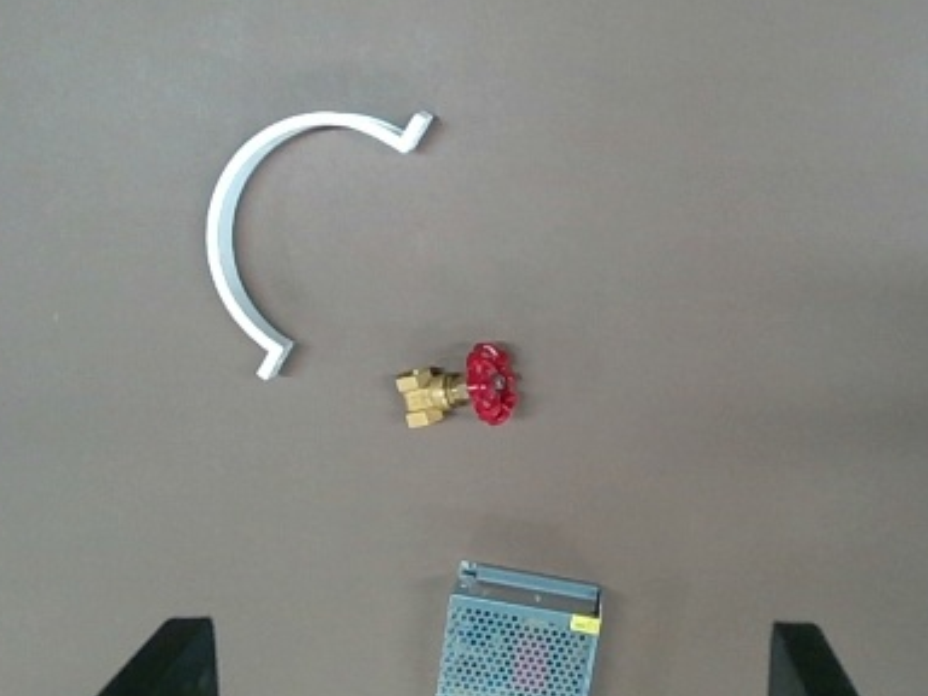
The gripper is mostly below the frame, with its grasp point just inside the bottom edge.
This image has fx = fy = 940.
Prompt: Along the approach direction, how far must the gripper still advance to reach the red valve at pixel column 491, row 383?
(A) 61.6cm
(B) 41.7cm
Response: B

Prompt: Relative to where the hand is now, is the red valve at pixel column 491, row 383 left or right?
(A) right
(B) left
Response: B

